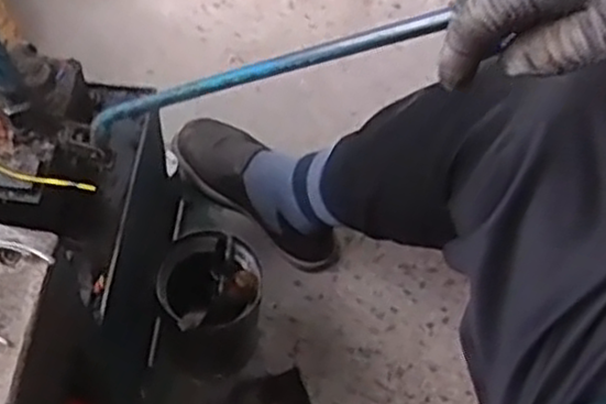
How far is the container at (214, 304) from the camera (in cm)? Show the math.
Endpoints: (208, 229), (208, 379)
Physical size ≈ 17.4 cm
Apparent size = 379 − 229 = 150 px
Focal length ≈ 760 px
Distance = focal length × physical size ÷ apparent size = 760 × 17.4 ÷ 150 = 88.2 cm
